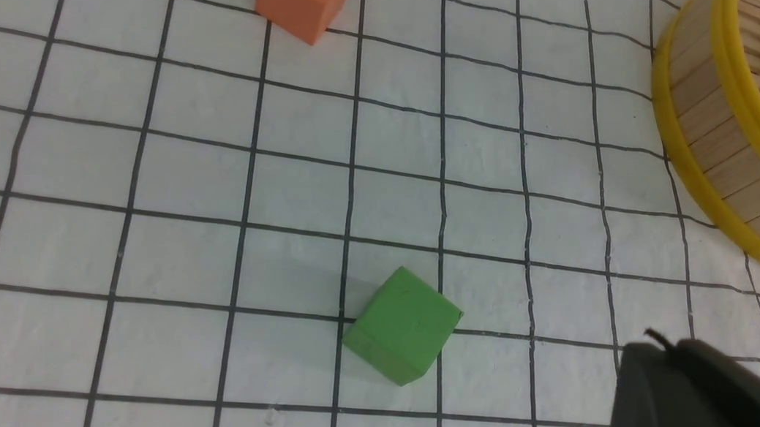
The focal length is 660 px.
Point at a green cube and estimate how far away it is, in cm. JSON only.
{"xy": [396, 336], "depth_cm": 27.5}
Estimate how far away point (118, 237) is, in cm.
29.0
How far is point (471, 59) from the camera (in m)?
0.386
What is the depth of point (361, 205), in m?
0.330
